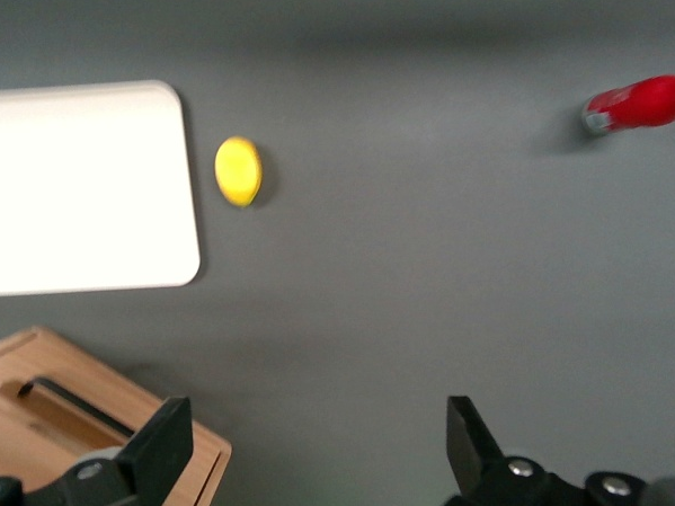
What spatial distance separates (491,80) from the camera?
56.0 centimetres

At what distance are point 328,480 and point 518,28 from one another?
2.308 ft

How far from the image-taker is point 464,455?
0.379ft

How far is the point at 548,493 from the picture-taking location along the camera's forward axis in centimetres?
8.9

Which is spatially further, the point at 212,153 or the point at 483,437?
the point at 212,153

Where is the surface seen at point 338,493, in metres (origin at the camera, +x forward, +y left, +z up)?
(0.684, -0.002, -0.382)

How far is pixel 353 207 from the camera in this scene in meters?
0.596

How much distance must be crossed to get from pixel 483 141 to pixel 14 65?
2.045ft

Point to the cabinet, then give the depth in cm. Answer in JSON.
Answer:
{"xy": [100, 381], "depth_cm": 61.8}

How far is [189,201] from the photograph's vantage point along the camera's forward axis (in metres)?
0.595

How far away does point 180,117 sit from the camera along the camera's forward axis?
57.4 centimetres

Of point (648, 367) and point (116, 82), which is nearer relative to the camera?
point (116, 82)

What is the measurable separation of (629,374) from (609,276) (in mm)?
159

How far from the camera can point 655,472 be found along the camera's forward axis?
668mm

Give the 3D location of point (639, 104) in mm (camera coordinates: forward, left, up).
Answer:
(459, -324, 160)

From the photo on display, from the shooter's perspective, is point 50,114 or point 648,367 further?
point 648,367

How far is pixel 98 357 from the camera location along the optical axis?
0.645 metres

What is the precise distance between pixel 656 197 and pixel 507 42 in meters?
0.295
